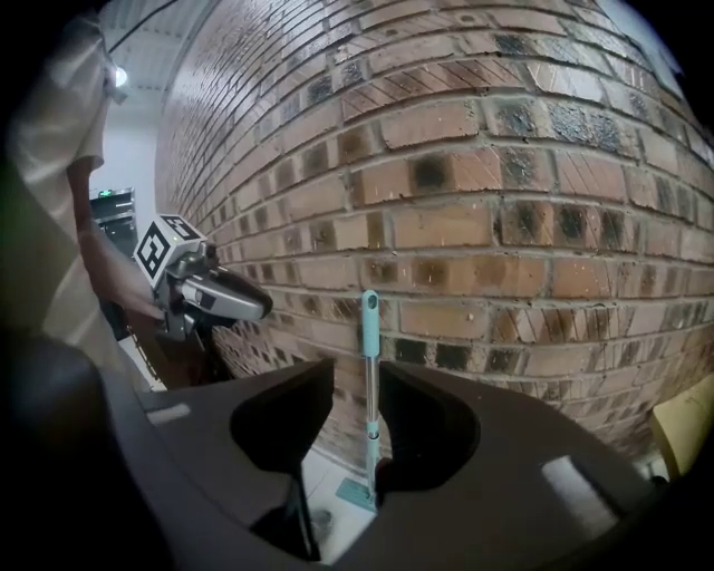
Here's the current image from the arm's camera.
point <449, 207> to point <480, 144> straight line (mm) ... 80
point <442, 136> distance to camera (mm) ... 139
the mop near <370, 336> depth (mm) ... 236
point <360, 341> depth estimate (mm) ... 282
